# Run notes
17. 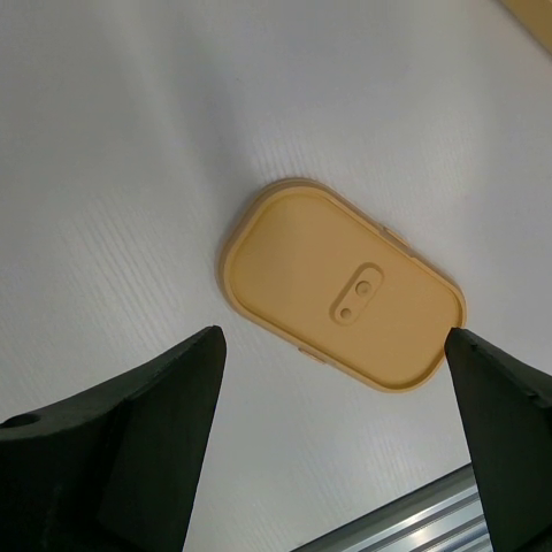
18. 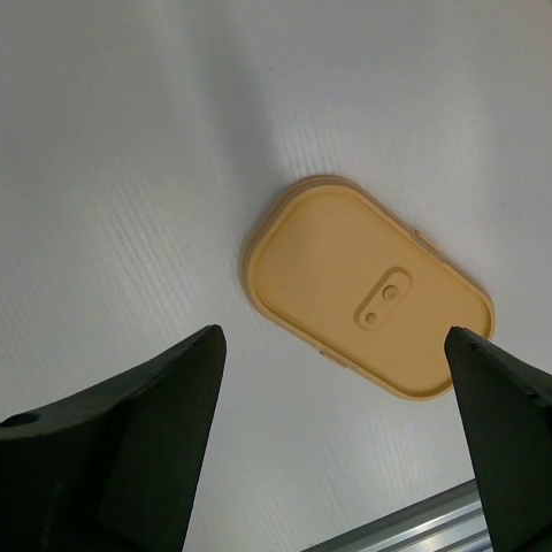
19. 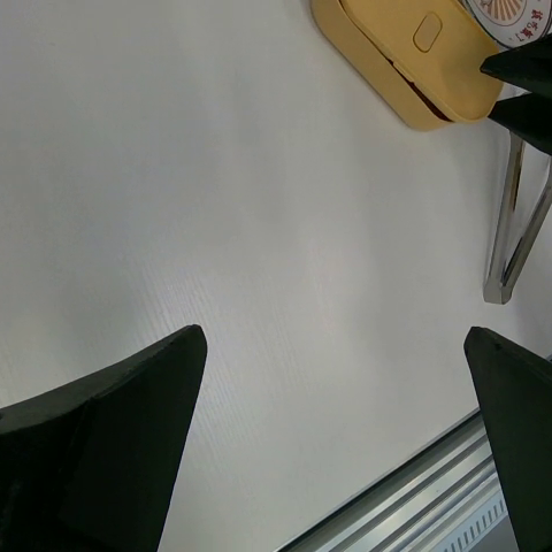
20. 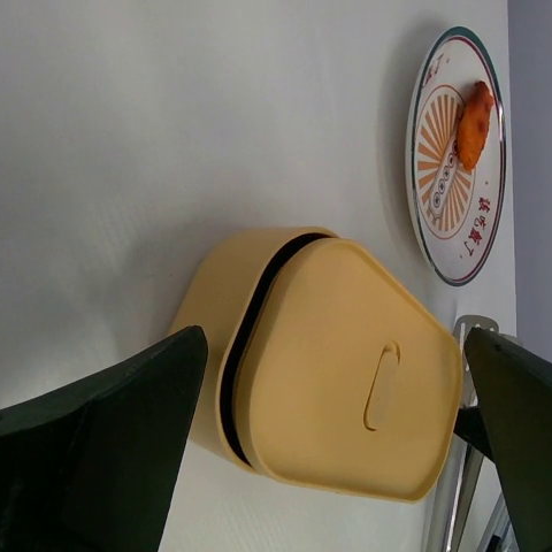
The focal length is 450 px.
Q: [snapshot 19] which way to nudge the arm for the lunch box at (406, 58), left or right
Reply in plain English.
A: Looks like right.
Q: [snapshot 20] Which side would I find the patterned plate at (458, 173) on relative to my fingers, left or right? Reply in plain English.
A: I'm going with right.
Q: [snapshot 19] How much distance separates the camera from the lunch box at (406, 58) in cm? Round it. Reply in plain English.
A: About 40 cm from the camera.
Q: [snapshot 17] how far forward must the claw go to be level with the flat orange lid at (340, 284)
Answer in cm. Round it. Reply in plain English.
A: The flat orange lid at (340, 284) is 11 cm ahead.
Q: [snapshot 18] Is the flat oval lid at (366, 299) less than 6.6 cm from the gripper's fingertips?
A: no
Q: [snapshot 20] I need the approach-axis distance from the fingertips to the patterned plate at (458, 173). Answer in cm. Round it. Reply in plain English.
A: 25 cm in the pointing direction.
